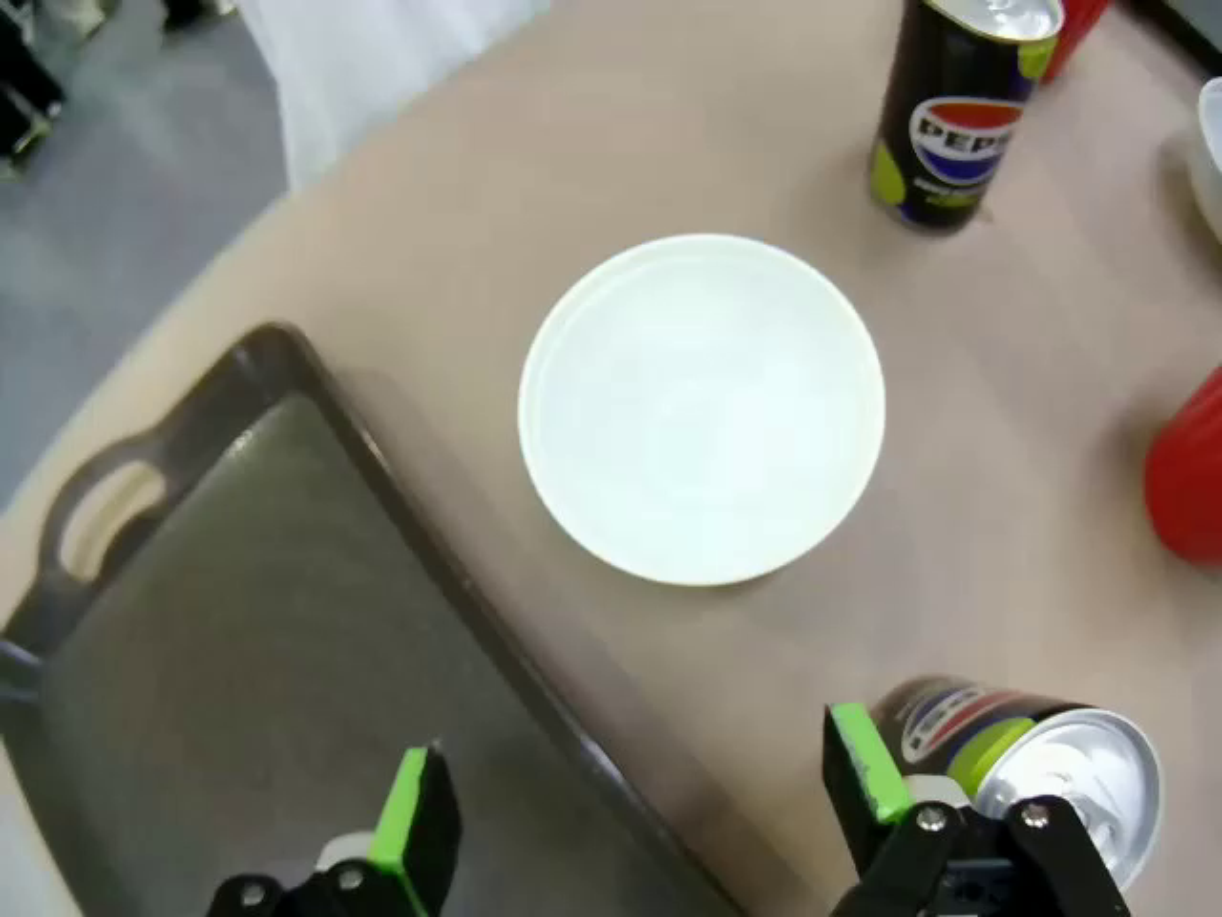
If x-coordinates increased from the right edge toward the left edge, would the dark can near (974, 58) have a lower x-coordinate than the red cup near (1186, 453)?
Options: no | yes
Answer: no
For an arm entering from the left edge of the camera's view, which of the dark can near (974, 58) or the red cup near (1186, 453) is first in line?
Options: the red cup | the dark can
Answer: the dark can
